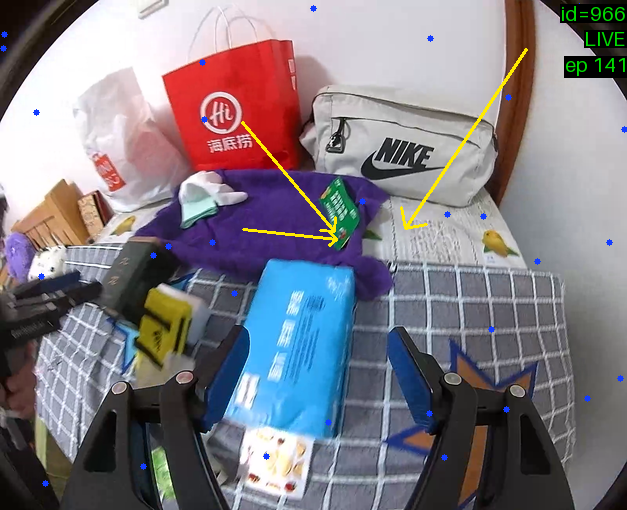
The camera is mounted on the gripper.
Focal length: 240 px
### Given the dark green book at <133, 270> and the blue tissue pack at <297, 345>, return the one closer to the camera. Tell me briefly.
The nearer one is the blue tissue pack.

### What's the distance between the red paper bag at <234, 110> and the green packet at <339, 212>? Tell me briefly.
Roughly 261 mm in a straight line.

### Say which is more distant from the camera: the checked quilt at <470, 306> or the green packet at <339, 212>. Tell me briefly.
The green packet sits farther back.

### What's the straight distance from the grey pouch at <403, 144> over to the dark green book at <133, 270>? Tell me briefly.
It comes to 429 mm.

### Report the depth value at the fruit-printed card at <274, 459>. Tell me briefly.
About 159 mm.

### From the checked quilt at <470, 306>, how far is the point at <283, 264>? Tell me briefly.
About 218 mm, straight-line.

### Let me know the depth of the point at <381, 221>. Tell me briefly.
Close to 349 mm.

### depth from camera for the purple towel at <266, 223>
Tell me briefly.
The purple towel at <266, 223> sits about 360 mm away.

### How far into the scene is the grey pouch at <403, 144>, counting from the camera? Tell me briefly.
Looks like 328 mm.

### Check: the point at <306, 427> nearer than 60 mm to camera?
No

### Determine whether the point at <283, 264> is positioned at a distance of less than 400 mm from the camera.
Yes

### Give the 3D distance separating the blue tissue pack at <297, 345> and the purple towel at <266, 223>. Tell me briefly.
229 mm

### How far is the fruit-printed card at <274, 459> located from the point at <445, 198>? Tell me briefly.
Approximately 436 mm.

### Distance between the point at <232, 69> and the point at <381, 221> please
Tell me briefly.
Just about 354 mm.

